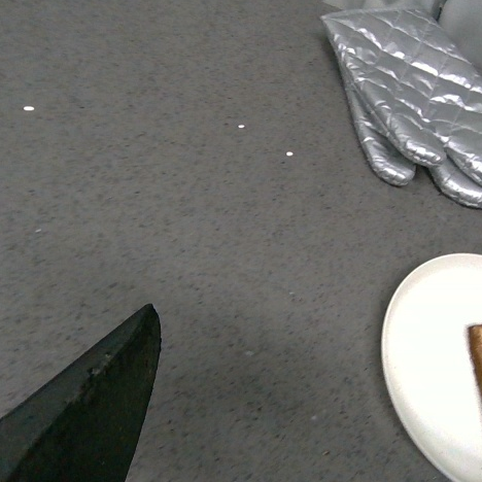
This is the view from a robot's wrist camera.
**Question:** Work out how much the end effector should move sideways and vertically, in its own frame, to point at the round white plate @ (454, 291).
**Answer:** 135 millimetres right / 149 millimetres down

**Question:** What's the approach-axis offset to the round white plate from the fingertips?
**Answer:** 207 millimetres

